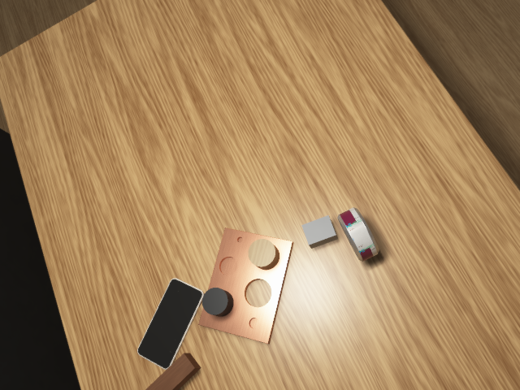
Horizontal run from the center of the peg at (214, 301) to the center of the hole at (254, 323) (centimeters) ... 6.9 centimeters
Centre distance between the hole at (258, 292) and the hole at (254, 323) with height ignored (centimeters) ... 5.1 centimeters
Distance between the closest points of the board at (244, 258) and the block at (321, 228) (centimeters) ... 2.6 centimeters
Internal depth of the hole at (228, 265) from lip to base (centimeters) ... 0.8 centimeters
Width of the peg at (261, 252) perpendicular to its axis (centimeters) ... 4.8 centimeters
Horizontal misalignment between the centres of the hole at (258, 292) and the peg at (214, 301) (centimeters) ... 6.8 centimeters
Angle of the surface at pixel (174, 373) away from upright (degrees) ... 90 degrees
